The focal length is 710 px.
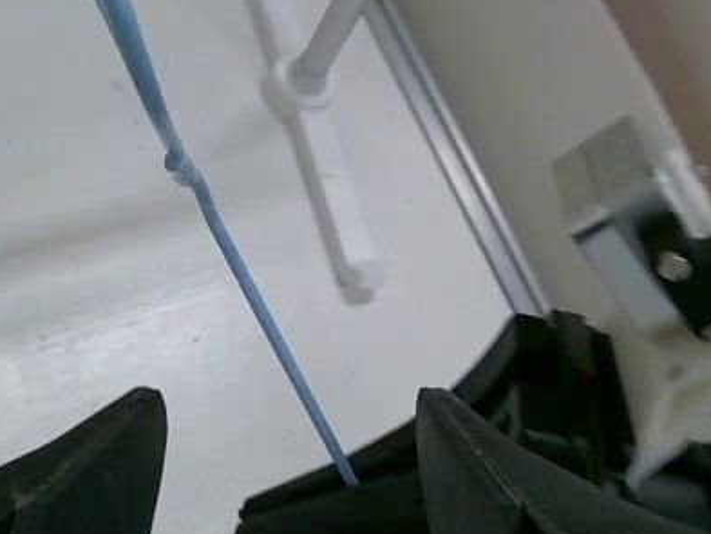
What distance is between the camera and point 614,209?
15.6 cm

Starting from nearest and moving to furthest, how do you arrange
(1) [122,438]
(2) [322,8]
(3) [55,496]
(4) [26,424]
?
1. (3) [55,496]
2. (1) [122,438]
3. (4) [26,424]
4. (2) [322,8]

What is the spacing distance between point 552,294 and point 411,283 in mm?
175

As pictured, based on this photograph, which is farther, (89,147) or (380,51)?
(380,51)

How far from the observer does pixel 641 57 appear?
2.202ft

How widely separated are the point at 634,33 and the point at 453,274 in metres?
0.279

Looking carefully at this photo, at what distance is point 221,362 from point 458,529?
16.08 inches

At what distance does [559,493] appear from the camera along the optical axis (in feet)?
0.287

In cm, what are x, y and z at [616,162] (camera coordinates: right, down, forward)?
(6.0, -2.4, 16.8)

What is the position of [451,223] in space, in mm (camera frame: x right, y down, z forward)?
(86, -38, 650)

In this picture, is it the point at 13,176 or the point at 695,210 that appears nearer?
the point at 695,210

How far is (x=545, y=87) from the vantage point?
26.32 inches

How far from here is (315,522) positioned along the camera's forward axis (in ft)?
0.722

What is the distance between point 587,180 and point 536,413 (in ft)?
0.192

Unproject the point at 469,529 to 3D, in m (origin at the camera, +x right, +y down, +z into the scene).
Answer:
(0.016, 0.037, 0.098)

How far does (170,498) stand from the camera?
44.3 centimetres

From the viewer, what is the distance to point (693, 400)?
0.164 m

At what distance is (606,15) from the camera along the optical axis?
62.2 cm

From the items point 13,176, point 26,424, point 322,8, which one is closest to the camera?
point 26,424

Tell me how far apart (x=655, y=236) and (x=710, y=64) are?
1.845 feet

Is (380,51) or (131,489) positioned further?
(380,51)

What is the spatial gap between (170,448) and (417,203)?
0.308 m

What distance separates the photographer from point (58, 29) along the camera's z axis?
1.775 ft
